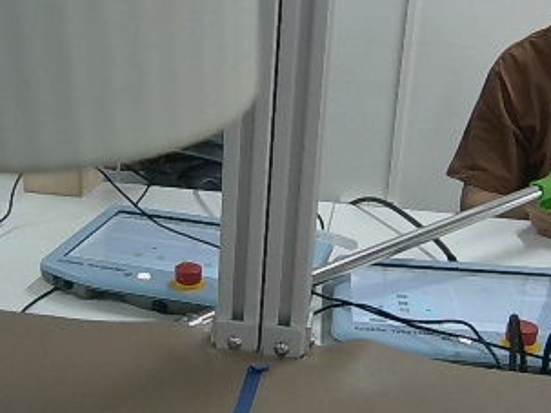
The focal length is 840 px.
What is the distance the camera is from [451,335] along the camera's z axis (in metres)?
0.787

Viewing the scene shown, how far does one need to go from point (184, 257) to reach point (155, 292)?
102 millimetres

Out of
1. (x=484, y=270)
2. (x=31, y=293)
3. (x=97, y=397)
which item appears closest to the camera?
(x=97, y=397)

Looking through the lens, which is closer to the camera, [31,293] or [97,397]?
[97,397]

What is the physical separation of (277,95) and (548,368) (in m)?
0.329

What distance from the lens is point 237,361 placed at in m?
0.566

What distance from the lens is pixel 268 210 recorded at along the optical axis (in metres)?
0.548

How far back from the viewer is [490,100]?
1.477 m

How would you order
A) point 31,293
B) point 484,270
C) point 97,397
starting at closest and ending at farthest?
point 97,397 < point 31,293 < point 484,270

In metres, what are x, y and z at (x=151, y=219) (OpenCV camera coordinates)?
(-0.157, 0.016, 1.067)

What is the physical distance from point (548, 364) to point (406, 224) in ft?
1.778

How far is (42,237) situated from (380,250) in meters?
0.437

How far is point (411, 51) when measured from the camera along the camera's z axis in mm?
2398

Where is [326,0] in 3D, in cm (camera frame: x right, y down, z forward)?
(3.0, -12.2, 50.6)

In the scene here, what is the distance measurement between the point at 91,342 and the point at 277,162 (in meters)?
0.186

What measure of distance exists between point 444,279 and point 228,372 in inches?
17.46

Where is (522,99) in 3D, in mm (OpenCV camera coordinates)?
(419, -181, 1442)

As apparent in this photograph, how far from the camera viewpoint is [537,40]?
4.787ft

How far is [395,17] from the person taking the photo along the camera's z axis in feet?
7.805

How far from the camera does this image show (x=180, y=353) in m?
0.574

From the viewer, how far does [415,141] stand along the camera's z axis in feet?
8.118

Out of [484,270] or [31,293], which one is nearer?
[31,293]
